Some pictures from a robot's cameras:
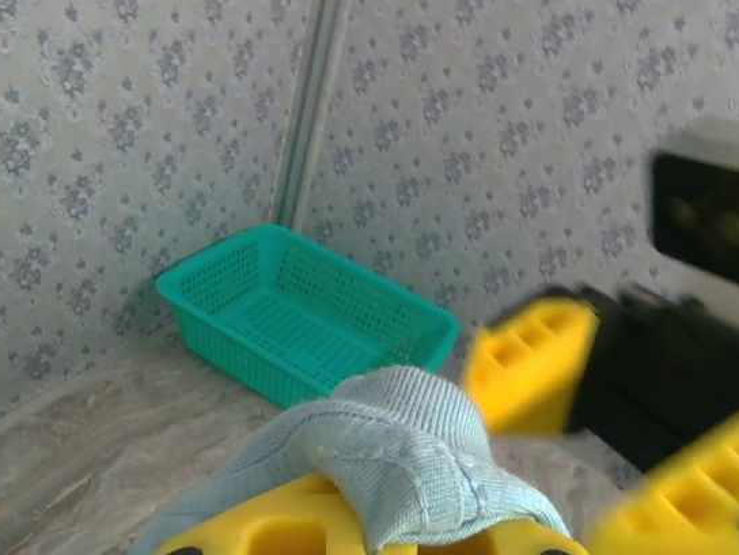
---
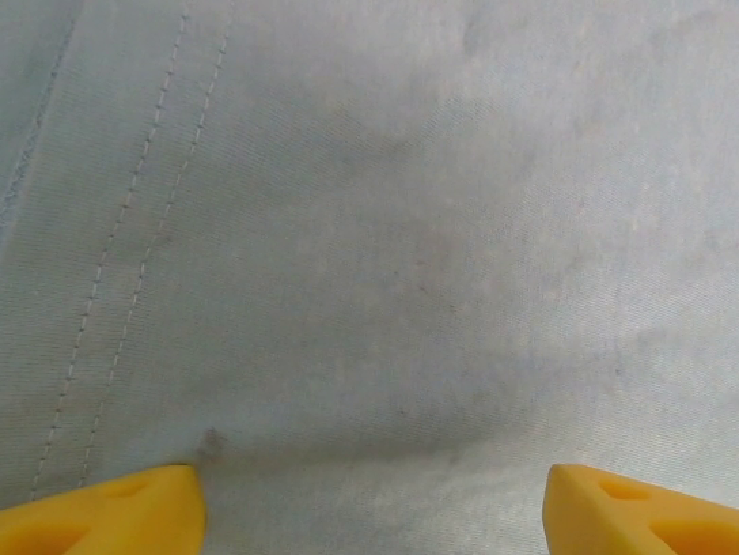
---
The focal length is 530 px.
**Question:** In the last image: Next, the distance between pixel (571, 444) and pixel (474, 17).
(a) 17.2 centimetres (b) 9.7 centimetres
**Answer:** b

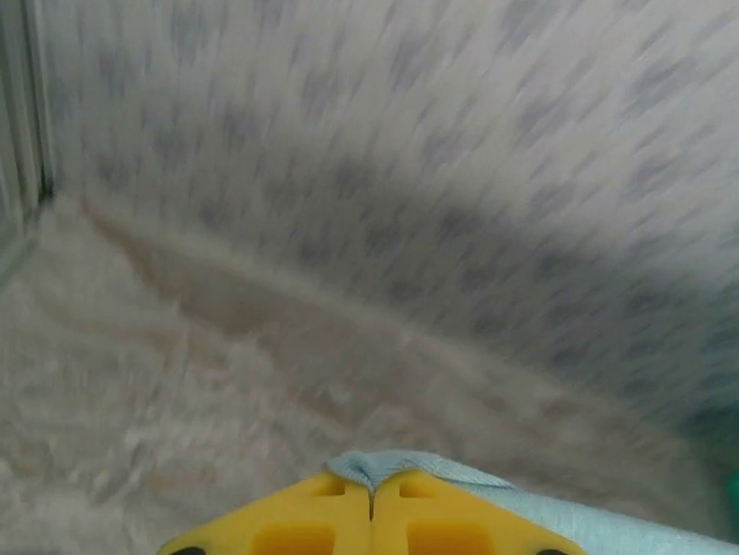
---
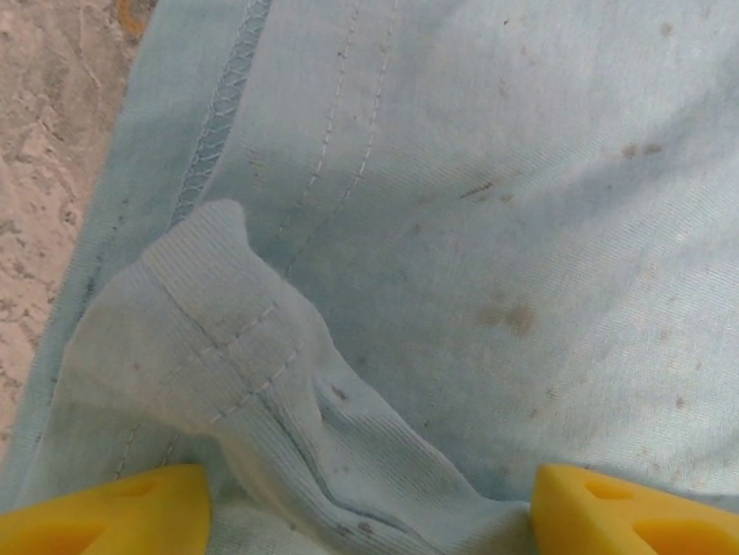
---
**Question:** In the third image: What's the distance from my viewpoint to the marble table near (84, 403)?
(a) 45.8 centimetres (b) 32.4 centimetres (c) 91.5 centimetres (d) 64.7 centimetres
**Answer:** a

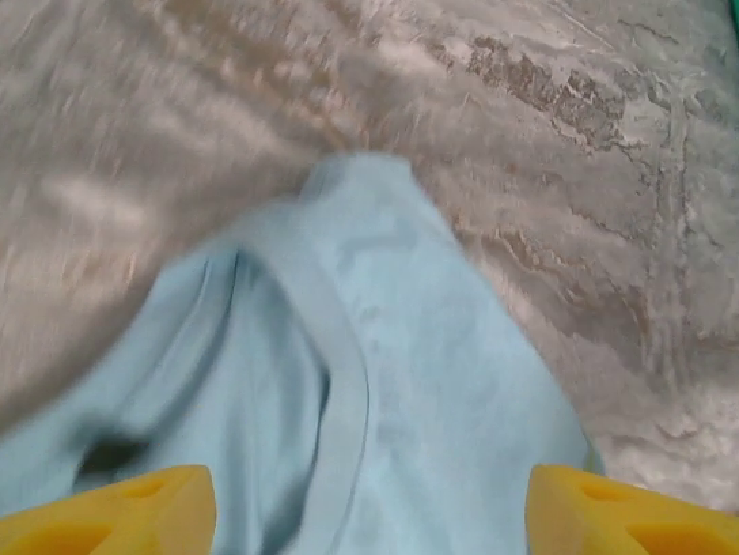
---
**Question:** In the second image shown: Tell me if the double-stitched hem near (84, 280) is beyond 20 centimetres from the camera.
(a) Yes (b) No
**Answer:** b

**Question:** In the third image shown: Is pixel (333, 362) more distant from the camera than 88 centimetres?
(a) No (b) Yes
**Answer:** a

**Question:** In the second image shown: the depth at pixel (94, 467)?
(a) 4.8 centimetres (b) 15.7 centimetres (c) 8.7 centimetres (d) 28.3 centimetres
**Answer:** c

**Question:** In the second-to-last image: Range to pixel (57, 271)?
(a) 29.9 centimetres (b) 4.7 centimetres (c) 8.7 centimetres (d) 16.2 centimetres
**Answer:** c

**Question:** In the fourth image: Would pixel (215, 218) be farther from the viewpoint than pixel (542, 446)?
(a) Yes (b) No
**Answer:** b

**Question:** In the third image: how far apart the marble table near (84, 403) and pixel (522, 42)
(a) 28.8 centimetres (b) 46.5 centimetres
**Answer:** b

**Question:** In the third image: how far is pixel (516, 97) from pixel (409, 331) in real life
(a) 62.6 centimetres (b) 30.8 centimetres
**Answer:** b

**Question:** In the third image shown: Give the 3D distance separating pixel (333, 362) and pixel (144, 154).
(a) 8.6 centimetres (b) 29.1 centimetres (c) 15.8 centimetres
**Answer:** b

